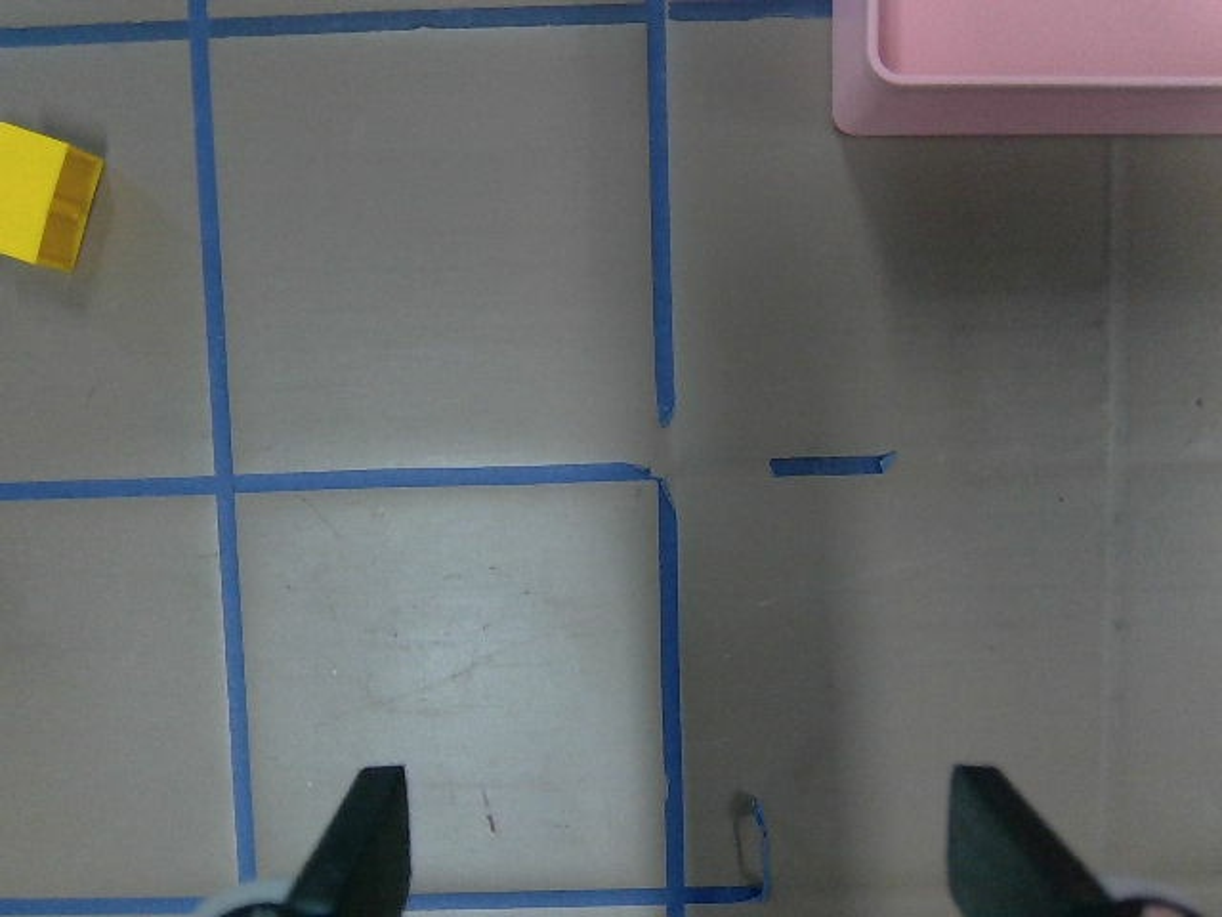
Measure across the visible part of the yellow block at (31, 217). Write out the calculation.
Actual size ≈ 6.4 cm
Edges: (19, 261), (55, 138)
Size in the image = √((55 - 19)² + (261 - 138)²) = 128 px
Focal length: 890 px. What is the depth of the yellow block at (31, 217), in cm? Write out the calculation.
Distance from the camera = focal length · actual size / size in the image = 890 · 6.4 / 128 = 44.5 cm
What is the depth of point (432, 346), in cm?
47.5
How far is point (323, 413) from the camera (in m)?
0.478
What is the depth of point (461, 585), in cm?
48.4
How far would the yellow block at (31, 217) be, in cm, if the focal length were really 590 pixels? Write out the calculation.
Distance from the camera = focal length · actual size / size in the image = 590 · 6.4 / 128 = 29.5 cm
